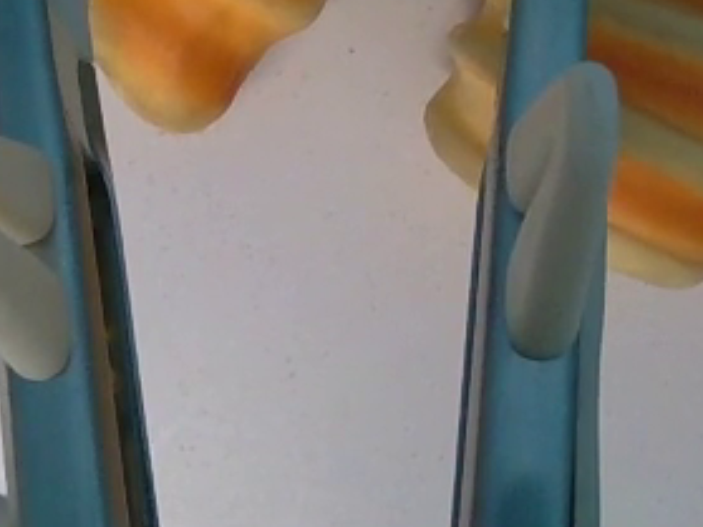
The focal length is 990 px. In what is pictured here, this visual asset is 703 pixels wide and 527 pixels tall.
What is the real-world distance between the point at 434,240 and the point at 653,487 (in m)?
0.073

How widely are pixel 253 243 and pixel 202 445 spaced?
0.046 meters

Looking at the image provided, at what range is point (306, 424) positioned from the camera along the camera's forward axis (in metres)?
0.210

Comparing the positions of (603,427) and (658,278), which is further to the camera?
(603,427)

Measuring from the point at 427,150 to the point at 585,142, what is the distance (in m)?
0.116

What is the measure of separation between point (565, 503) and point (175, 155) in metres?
0.134

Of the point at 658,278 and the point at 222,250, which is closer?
the point at 658,278

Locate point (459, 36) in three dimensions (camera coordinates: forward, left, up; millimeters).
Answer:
(171, -18, 39)

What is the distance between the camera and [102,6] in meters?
0.156

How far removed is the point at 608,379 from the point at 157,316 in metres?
0.094

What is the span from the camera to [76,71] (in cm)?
9.2

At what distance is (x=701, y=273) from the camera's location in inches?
6.78

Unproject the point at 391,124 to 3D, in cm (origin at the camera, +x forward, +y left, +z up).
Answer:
(19.3, -0.8, 2.7)

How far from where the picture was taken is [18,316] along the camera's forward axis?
77mm

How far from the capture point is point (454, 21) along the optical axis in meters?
0.188

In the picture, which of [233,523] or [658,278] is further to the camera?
[233,523]

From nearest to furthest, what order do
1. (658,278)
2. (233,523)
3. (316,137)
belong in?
(658,278)
(316,137)
(233,523)

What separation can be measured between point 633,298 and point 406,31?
0.071 metres

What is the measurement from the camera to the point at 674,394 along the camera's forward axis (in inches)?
8.32

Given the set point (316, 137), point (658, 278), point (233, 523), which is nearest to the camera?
point (658, 278)

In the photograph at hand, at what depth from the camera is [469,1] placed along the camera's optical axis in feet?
0.613

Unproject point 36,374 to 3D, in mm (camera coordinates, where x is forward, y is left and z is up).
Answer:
(77, 25, -9)

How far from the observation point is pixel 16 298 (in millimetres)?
77
